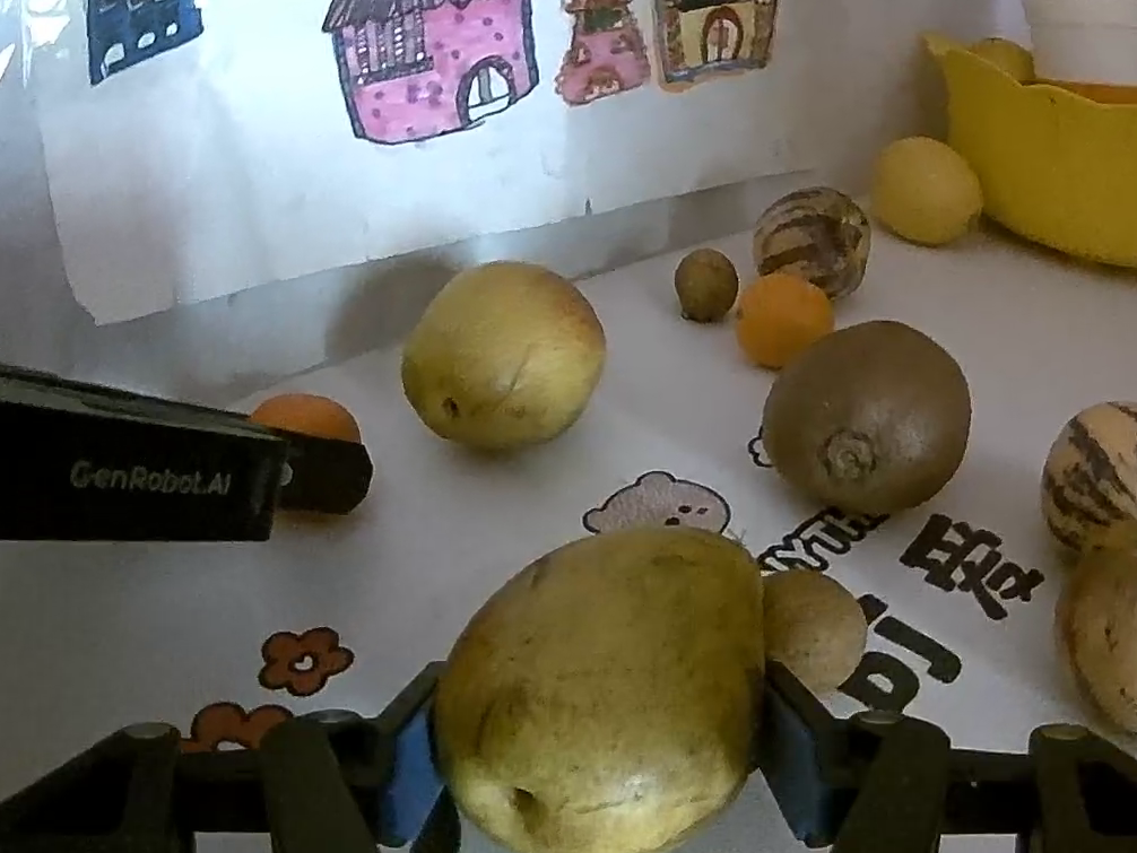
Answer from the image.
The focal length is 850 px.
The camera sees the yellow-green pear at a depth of 10.7 cm.
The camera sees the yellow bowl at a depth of 35.2 cm.
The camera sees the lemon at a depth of 38.9 cm.
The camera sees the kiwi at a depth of 20.1 cm.
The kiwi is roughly 5.2 cm across.
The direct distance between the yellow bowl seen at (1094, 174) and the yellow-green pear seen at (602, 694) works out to 38.9 cm.
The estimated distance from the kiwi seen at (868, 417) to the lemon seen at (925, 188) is 24.9 cm.
